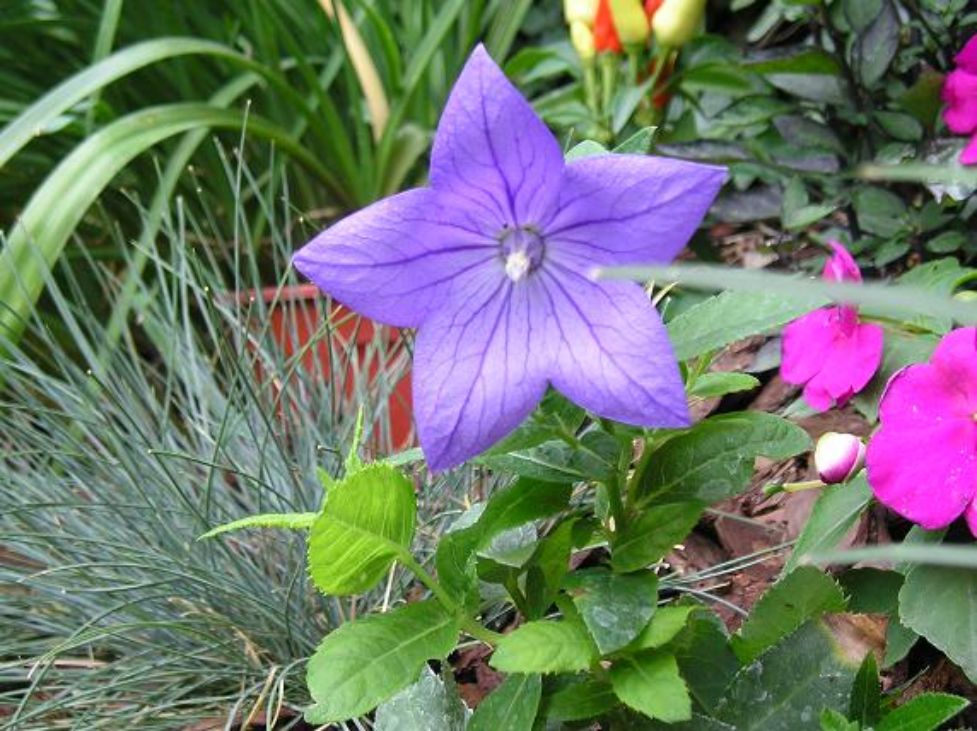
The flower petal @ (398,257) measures two centimetres across.
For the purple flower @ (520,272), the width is five centimetres.
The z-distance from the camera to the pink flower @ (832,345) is thirty-seven centimetres.
